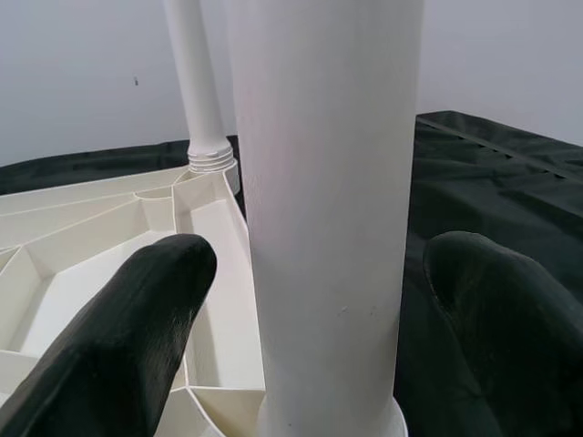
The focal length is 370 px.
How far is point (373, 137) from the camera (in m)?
0.072
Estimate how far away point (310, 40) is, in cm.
6.4
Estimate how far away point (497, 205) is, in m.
0.385
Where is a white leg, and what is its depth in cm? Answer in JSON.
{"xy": [324, 68], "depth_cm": 6.6}
